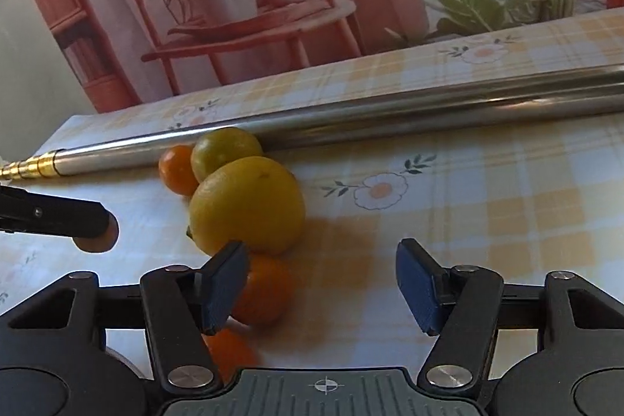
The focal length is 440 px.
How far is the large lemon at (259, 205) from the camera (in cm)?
22.6
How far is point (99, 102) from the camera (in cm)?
99.4
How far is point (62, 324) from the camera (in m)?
0.070
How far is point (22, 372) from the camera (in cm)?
4.7
